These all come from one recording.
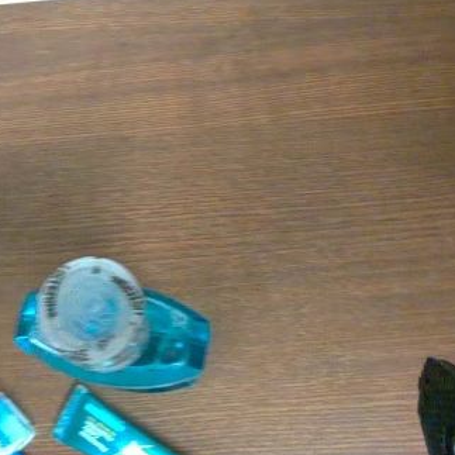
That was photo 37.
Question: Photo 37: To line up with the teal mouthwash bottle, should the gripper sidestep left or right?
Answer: left

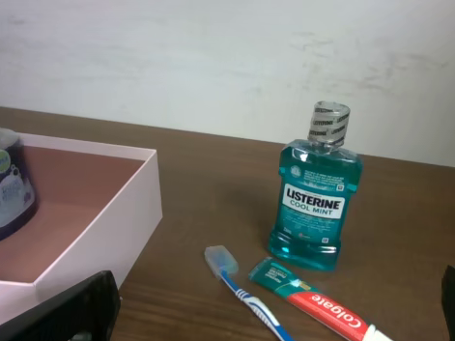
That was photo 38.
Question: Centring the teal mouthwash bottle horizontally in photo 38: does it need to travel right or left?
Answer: left

